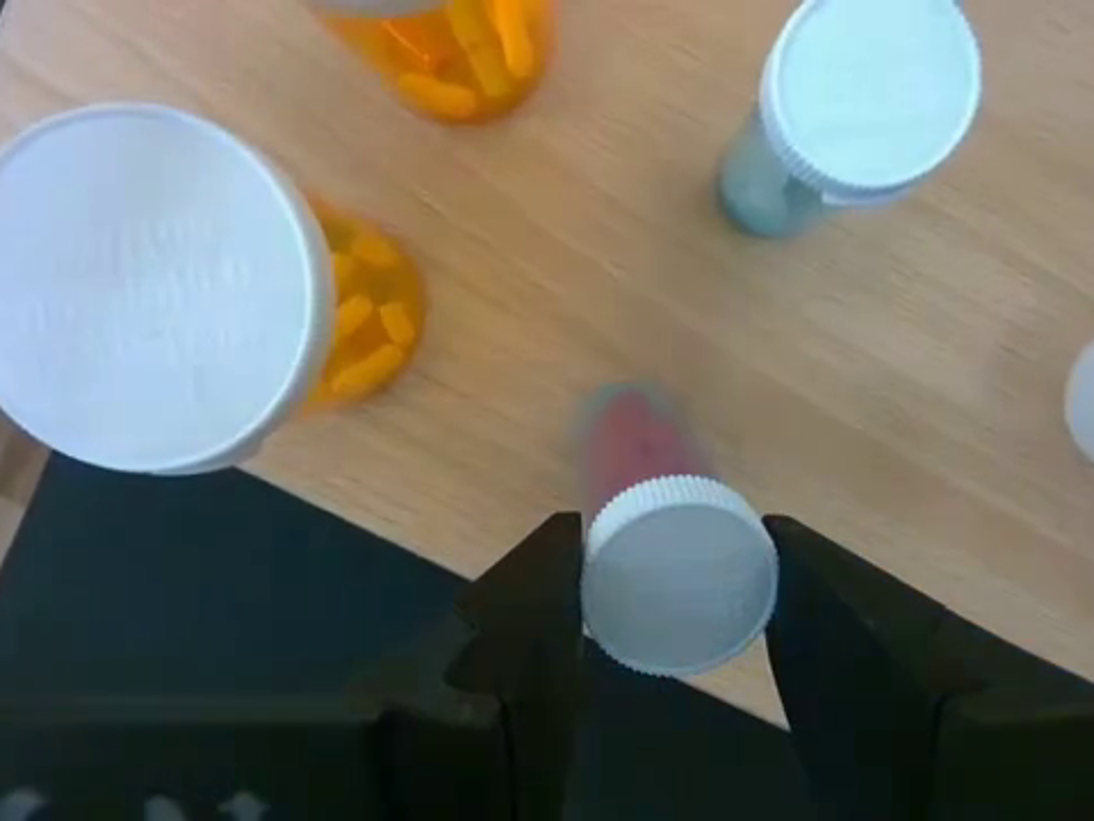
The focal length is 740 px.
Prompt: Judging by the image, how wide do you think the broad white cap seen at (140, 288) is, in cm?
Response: That'd be about 4.4 centimetres.

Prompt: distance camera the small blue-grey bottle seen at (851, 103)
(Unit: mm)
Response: Maybe 89 millimetres.

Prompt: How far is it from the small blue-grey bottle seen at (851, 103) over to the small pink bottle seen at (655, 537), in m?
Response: The distance is about 0.058 metres.

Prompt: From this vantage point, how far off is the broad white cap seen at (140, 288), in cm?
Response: Depth: 8.7 centimetres.

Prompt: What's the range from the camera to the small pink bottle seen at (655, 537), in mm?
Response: Depth: 92 millimetres.

